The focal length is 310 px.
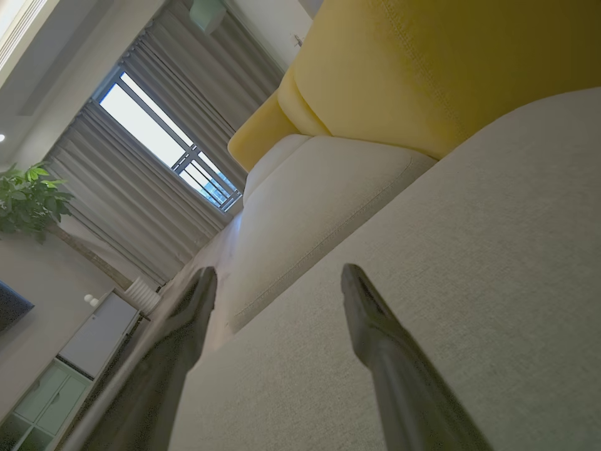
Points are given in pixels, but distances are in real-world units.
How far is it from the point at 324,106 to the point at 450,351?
1.151 metres

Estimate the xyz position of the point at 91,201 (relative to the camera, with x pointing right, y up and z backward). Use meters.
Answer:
(-2.555, 0.302, -3.575)

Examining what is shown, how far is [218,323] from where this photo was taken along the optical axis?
1.587 m

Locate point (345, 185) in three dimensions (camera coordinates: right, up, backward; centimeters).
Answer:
(9.4, 8.4, -67.9)

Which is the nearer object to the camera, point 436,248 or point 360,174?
point 436,248

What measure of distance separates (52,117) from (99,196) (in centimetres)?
96.5

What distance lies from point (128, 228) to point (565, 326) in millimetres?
4225

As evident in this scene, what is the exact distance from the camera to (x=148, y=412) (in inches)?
2.22

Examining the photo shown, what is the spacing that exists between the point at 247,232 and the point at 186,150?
308.8cm

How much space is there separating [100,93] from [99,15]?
0.755 m

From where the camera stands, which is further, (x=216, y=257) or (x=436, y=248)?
(x=216, y=257)

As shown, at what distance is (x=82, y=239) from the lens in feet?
11.104

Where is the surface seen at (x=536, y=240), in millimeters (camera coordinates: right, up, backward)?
(172, -11, -235)

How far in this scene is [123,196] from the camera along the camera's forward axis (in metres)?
3.621

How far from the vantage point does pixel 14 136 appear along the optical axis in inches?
123.07

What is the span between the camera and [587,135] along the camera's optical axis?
11.32 inches

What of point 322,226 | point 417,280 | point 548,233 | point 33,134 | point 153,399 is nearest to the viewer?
point 153,399

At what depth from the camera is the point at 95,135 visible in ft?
11.167

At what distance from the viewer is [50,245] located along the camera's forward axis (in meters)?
2.988

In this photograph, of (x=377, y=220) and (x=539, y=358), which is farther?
(x=377, y=220)

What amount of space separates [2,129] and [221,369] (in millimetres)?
4046

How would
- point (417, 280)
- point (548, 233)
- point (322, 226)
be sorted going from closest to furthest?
point (548, 233) < point (417, 280) < point (322, 226)

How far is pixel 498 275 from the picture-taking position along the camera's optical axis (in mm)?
232
